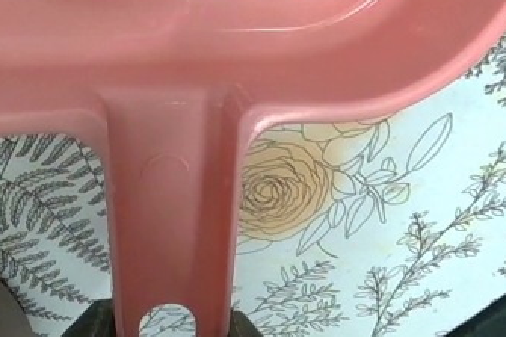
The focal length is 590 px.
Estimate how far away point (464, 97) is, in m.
0.16
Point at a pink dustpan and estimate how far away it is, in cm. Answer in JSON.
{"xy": [166, 80], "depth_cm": 11.3}
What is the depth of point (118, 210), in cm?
11.4
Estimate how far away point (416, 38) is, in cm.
11.7
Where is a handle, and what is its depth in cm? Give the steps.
Location: (177, 145)
Edge pixels: (114, 277), (232, 272)
Apparent size = √((232 - 114)² + (277 - 272)²) = 118 px
Actual size ≈ 2.4 cm
Depth = focal length · actual size / apparent size = 590 · 2.4 / 118 = 12.0 cm
